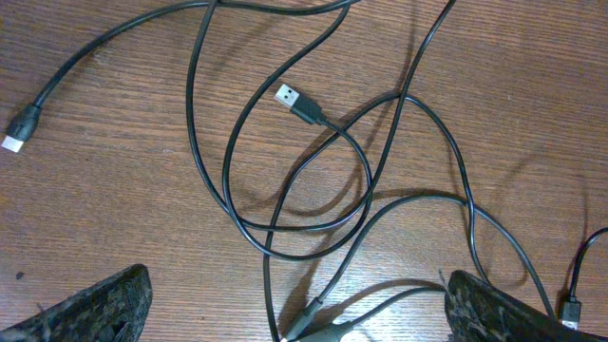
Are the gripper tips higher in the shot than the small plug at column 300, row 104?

no

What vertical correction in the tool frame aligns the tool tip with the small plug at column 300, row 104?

up 3 centimetres

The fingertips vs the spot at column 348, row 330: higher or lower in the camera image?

higher

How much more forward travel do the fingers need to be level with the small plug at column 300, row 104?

13 centimetres

